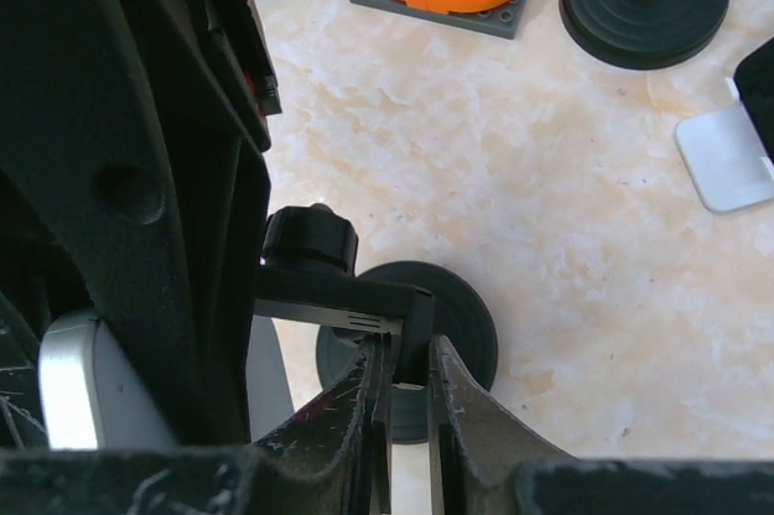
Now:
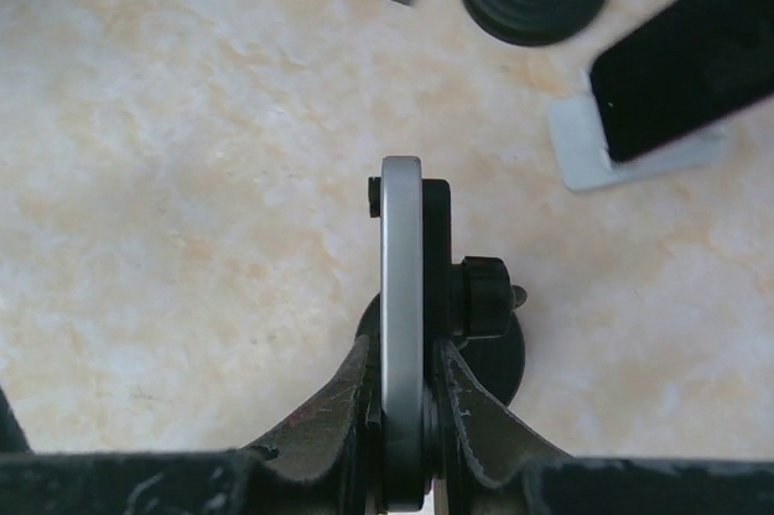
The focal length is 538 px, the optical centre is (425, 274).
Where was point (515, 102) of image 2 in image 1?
[638, 125]
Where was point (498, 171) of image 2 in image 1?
[629, 197]
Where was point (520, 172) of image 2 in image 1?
[654, 197]
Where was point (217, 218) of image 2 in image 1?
hidden
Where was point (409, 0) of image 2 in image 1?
[512, 34]
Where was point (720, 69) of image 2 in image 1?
out of view
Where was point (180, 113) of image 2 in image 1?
[277, 160]
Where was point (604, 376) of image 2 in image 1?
out of view
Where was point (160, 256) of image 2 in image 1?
hidden
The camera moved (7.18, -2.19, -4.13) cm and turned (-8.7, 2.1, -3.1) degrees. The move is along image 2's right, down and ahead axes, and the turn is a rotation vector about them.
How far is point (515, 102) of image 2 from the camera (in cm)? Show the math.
Same point in image 1: (638, 125)
Lens distortion: small
Without the rotation = (638, 125) rotated by (8.7, -2.1, 3.1) degrees = (637, 47)
Shift in x = 637 − 515 = 122 px
Pixels from centre = 637 − 425 = 212 px
Depth = (focal length × move right − pixels from centre × move ahead) / shift = (538 × 7.18 − 212 × (-4.13)) / 122 = (3862.84 − (-875.56)) / 122 = 4738.4 / 122 = 38.8 cm
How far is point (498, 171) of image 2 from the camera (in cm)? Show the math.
Same point in image 1: (629, 197)
Lens distortion: small
Without the rotation = (629, 197) rotated by (8.7, -2.1, 3.1) degrees = (619, 124)
Shift in x = 619 − 498 = 121 px
Pixels from centre = 619 − 425 = 194 px
Depth = (focal length × move right − pixels from centre × move ahead) / shift = (538 × 7.18 − 194 × (-4.13)) / 121 = (3862.84 − (-801.22)) / 121 = 4664.06 / 121 = 38.5 cm
